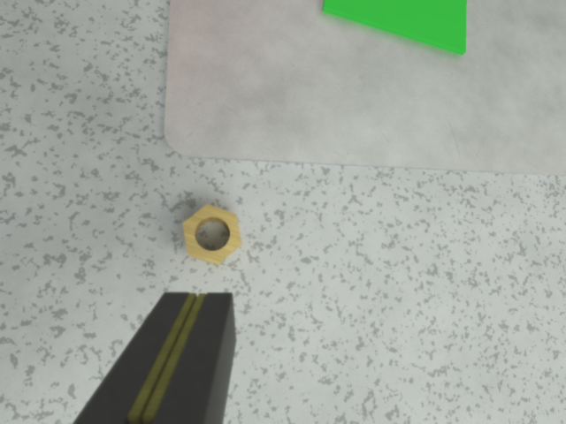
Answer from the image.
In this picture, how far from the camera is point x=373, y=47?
About 209 millimetres

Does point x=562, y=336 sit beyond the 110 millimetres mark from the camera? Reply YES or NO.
YES

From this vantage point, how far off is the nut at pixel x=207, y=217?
About 153 millimetres

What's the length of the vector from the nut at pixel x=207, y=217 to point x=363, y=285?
About 93 millimetres

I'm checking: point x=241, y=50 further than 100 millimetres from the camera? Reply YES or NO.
YES

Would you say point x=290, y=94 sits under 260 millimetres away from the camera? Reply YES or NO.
YES

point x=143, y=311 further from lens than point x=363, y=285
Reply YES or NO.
NO

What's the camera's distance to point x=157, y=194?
About 164 millimetres

